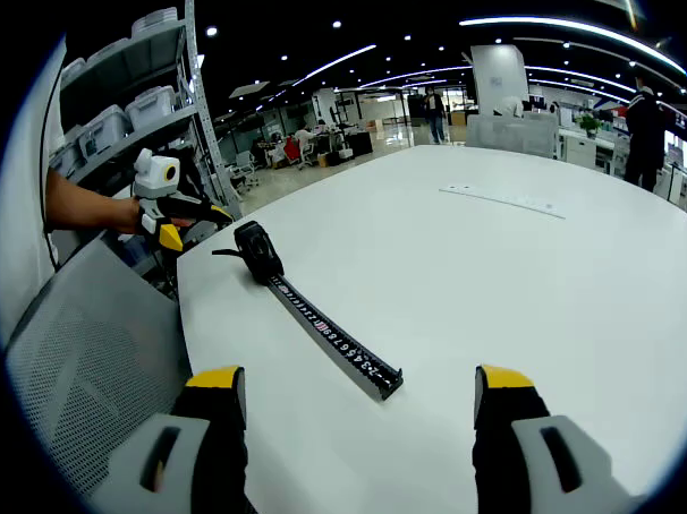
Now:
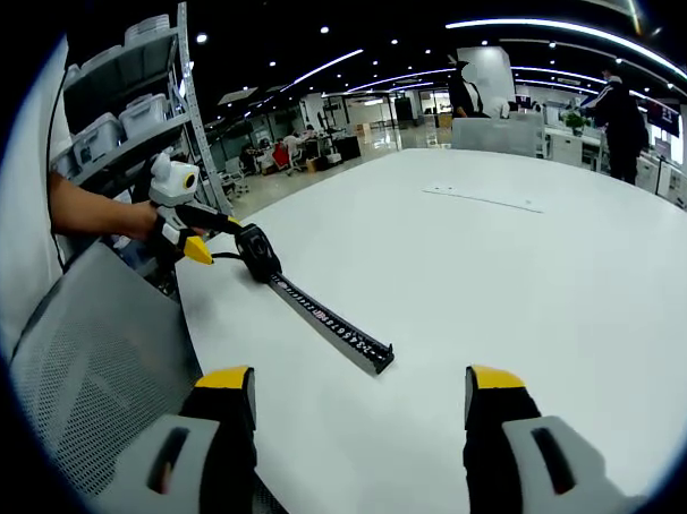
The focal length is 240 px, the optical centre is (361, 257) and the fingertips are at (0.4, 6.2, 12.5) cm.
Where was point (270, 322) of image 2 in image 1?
[269, 326]
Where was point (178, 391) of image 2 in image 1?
[170, 395]
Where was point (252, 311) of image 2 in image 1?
[250, 314]
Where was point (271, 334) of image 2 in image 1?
[268, 342]
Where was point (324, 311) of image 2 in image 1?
[327, 323]
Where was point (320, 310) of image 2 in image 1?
[322, 321]
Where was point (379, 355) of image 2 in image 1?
[386, 379]
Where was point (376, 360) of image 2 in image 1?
[383, 384]
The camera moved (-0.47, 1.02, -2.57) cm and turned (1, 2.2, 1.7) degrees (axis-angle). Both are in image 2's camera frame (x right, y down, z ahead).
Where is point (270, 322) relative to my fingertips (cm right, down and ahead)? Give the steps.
In image 1: (269, 326)
Lens distortion: too large to triangulate
Depth ≈ 28.9 cm
Right of the camera ≈ -11.9 cm
Down from the camera ≈ 8.5 cm
From the fingertips = (right, down, depth) − fingertips = (-11.9, 8.5, 28.9) − (0.4, 6.2, 12.5) = (-12.3, 2.3, 16.4) cm
Would the fingertips close on that exact spot? no
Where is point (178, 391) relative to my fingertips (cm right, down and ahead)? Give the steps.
In image 1: (170, 395)
Lens distortion: too large to triangulate
Depth ≈ 18.4 cm
Right of the camera ≈ -21.2 cm
Down from the camera ≈ 15.6 cm
From the fingertips = (right, down, depth) − fingertips = (-21.2, 15.6, 18.4) − (0.4, 6.2, 12.5) = (-21.6, 9.4, 5.9) cm
Would the fingertips close on that exact spot? no
